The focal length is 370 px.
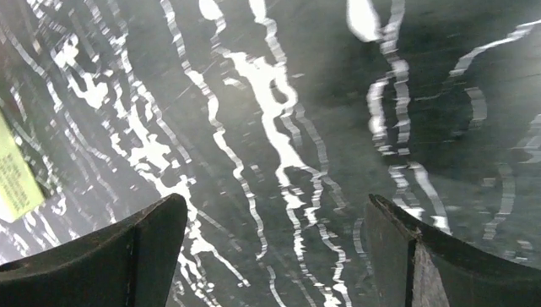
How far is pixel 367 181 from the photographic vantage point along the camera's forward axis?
0.175m

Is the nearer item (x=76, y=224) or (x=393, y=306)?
(x=393, y=306)

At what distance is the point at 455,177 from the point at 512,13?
68 millimetres

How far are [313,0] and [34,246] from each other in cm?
47.9

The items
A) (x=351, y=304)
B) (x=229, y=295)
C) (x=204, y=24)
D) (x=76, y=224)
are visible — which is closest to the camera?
(x=204, y=24)

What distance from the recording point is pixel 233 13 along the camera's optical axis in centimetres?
16.1

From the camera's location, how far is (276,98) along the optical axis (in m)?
0.174

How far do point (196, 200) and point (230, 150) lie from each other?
0.060 m

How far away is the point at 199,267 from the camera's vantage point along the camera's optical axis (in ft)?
0.979

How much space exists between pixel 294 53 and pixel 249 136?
55 millimetres

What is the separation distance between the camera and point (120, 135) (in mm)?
251

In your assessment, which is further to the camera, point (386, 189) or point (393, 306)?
point (386, 189)

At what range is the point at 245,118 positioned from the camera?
0.627 feet

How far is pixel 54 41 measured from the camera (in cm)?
23.0

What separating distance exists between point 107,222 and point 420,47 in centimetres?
30.0

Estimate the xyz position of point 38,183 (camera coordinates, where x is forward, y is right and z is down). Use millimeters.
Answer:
(353, -217, 29)

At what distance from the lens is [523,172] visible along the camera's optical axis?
5.40 inches

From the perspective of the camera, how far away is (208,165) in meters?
0.224

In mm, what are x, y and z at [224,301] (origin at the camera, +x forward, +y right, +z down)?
(309, -38, 125)

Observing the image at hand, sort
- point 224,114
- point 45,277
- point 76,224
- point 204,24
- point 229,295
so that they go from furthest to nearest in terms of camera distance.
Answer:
point 76,224 > point 229,295 > point 224,114 > point 204,24 > point 45,277

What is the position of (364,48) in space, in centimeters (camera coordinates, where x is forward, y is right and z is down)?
(14.2, 3.7, -4.1)

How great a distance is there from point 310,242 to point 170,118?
0.362ft

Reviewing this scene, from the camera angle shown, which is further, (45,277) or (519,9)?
(519,9)
